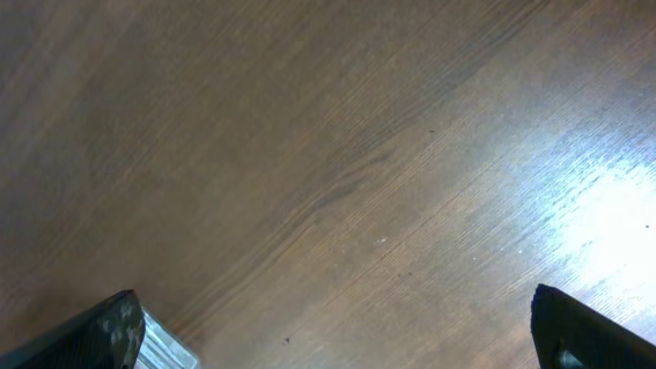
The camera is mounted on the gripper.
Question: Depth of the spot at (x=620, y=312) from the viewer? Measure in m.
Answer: around 0.379 meters

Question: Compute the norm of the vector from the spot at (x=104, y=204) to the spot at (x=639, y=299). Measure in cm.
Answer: around 55.9 centimeters

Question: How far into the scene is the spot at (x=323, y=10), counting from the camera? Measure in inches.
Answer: around 13.8 inches

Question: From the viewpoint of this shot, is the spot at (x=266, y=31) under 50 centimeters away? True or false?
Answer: true

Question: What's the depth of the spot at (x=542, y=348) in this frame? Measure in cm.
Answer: around 8.4 centimeters

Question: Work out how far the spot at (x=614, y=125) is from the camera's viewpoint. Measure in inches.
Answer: around 13.6 inches

